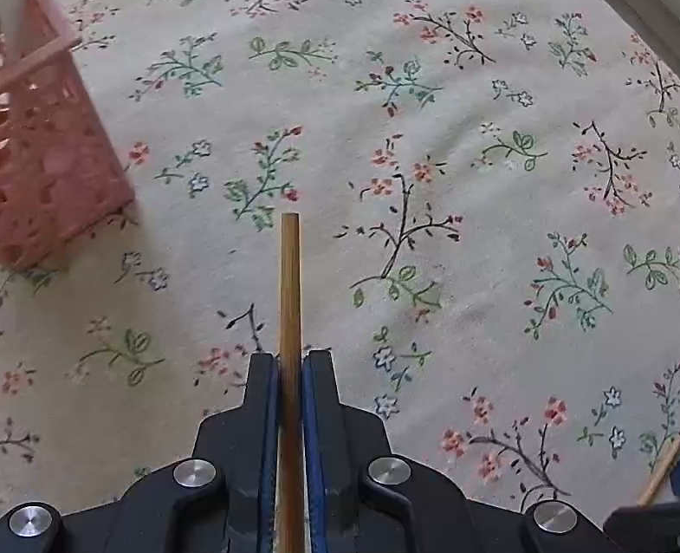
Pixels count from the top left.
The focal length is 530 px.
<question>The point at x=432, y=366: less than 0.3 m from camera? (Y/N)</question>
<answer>Y.</answer>
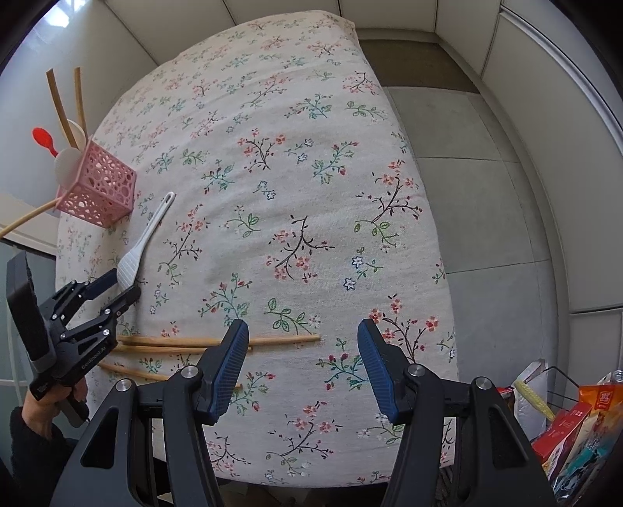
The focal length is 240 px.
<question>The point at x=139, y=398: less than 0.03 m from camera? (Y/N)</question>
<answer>N.</answer>
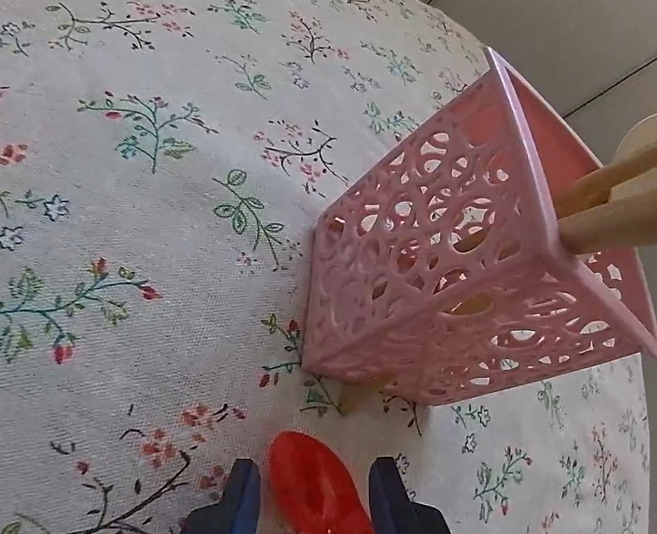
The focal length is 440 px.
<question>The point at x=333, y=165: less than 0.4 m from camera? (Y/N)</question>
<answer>Y.</answer>
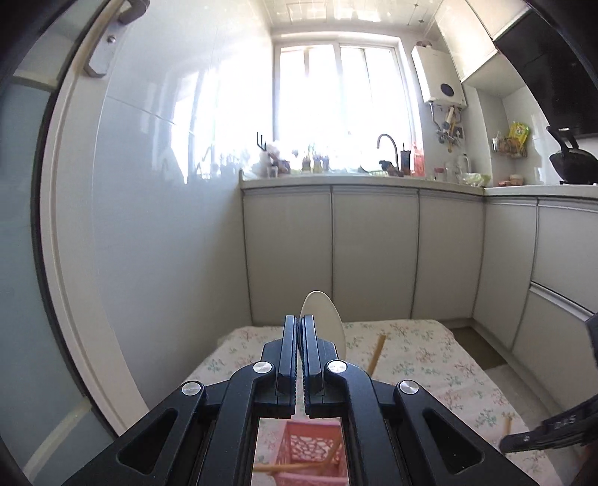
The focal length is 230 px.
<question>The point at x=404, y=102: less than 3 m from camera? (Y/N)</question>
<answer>Y.</answer>
